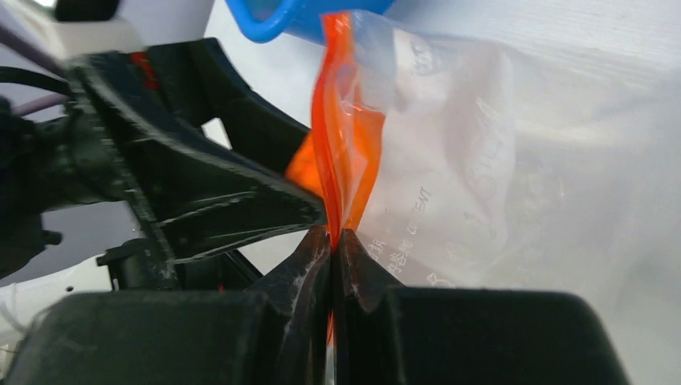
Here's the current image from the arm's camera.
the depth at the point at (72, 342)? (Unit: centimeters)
The camera is 3.1 cm from the point at (72, 342).
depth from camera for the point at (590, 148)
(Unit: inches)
About 10.2 in from the camera.
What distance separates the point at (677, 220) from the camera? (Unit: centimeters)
Estimated at 22.9 cm.
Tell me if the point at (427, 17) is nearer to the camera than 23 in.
yes
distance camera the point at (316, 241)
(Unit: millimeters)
It's roughly 124 mm from the lens.
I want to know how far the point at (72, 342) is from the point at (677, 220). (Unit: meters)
roughly 0.320 m
